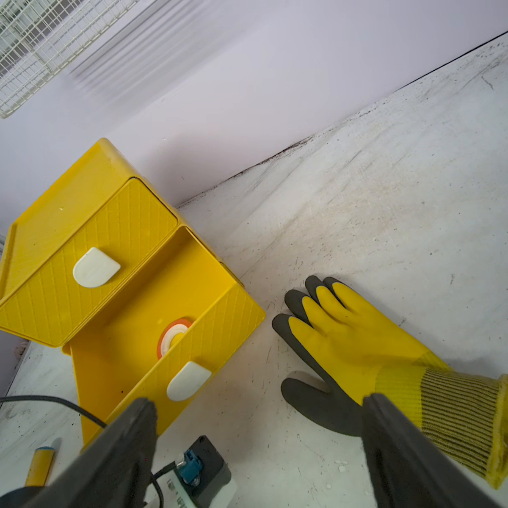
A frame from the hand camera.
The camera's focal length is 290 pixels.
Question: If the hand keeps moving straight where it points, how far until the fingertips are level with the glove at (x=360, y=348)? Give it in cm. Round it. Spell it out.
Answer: Fifteen centimetres.

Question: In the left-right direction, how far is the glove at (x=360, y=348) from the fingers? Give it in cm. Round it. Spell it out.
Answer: Right ten centimetres.

